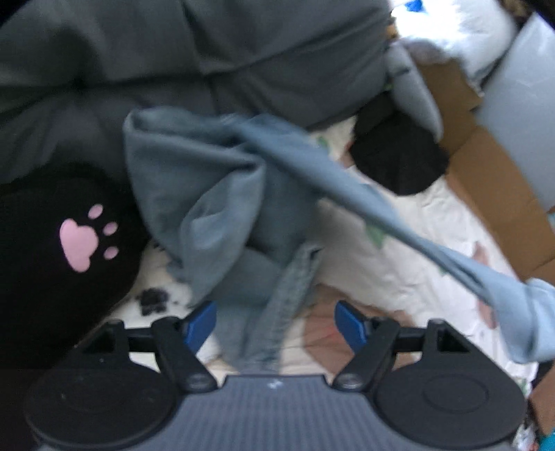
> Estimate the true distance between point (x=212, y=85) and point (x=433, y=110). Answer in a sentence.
Going straight from point (x=212, y=85) to point (x=433, y=110) covers 51 centimetres.
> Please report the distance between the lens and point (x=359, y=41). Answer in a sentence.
The photo places point (x=359, y=41) at a depth of 35 centimetres.
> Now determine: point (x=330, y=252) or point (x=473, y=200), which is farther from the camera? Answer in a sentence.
Comparing point (x=330, y=252) with point (x=473, y=200), the object at greater depth is point (x=473, y=200).
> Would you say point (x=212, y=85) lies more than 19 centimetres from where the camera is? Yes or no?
Yes
